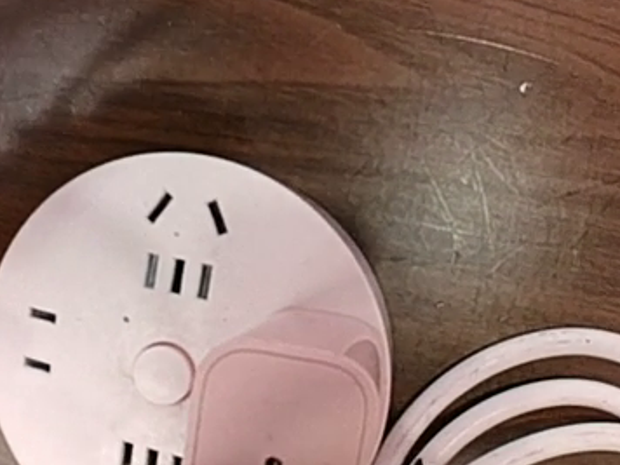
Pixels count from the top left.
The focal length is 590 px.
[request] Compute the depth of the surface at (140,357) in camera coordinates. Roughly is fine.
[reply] 5 in
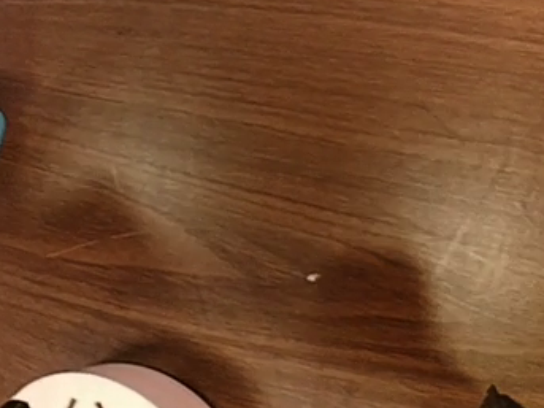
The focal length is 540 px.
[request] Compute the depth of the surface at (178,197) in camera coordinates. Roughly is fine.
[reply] 8 in
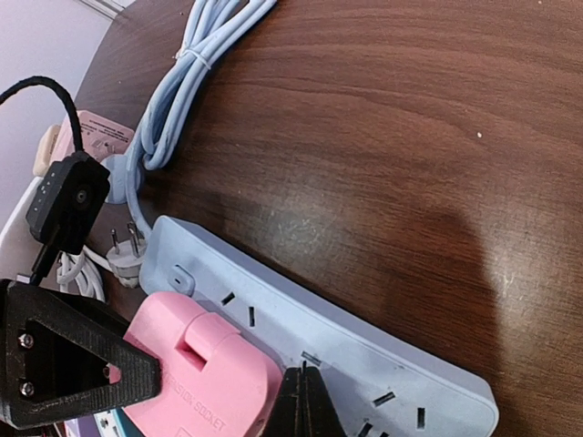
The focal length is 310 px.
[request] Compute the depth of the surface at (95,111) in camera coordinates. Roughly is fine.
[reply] 13 in
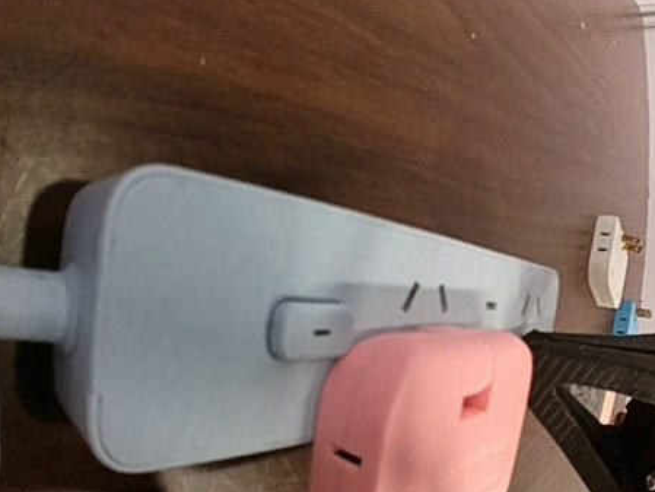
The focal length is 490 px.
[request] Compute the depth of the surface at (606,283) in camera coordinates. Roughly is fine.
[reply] 12 in
